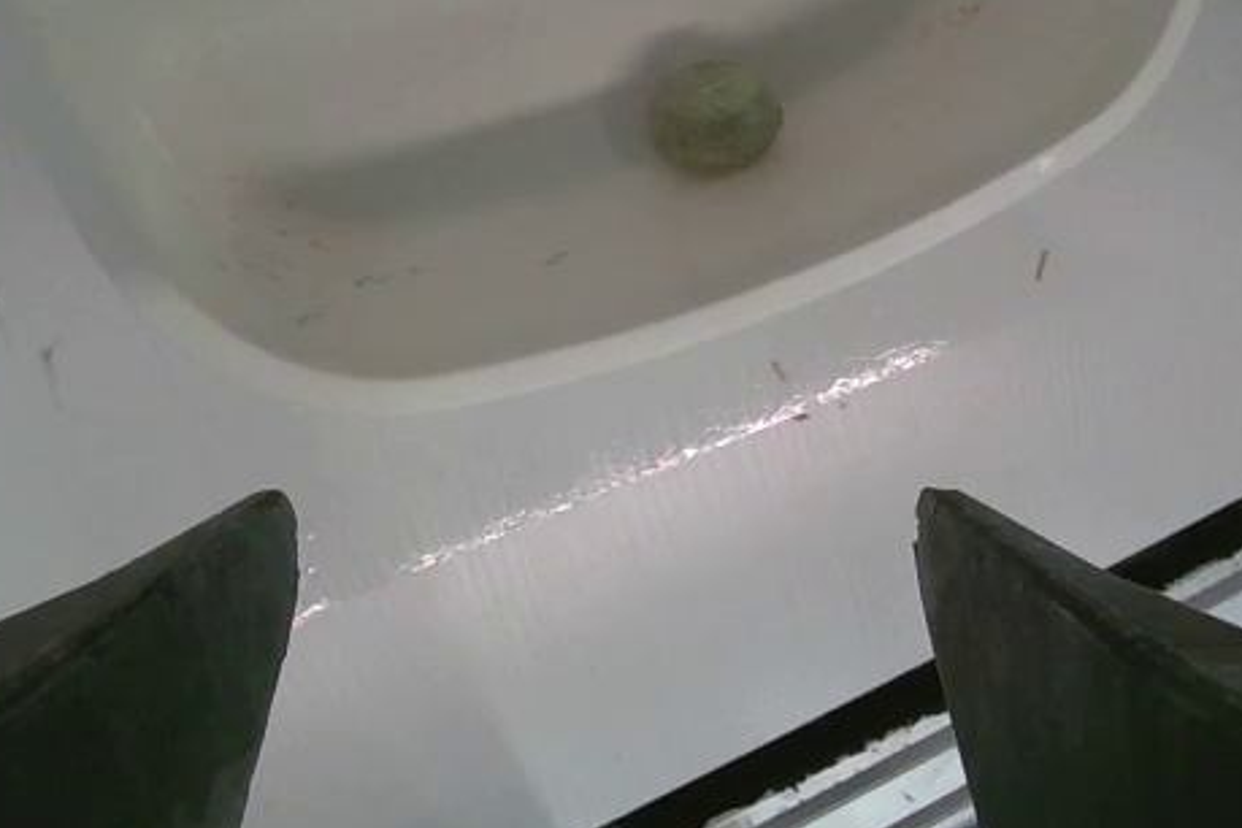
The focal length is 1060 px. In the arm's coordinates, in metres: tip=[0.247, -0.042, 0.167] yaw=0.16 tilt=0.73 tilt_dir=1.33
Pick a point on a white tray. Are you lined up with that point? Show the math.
White tray: pixel (331, 6)
Going straight down, the gripper lands at: (487, 401)
Error right in the image ≈ -0.020 m
Error up in the image ≈ 0.087 m
Image right, in the arm's axes = (cos(yaw), sin(yaw)) = (cos(0.16), sin(0.16)) = (0.987, 0.159)
Image up, in the arm's axes = (-sin(yaw), cos(yaw)) = (-0.159, 0.987)
Move = error right × image right + error up × image up = -0.020 × (0.987, 0.159) + 0.087 × (-0.159, 0.987) = (-0.034, 0.083) m
New position = tip + move = (0.247, -0.042) + (-0.034, 0.083) = (0.213, 0.041) m
Length of the move = √((-0.034)² + 0.083²) = 0.090 m
Lined up (within 0.02 m)? 0.090 ≥ 0.02, so no
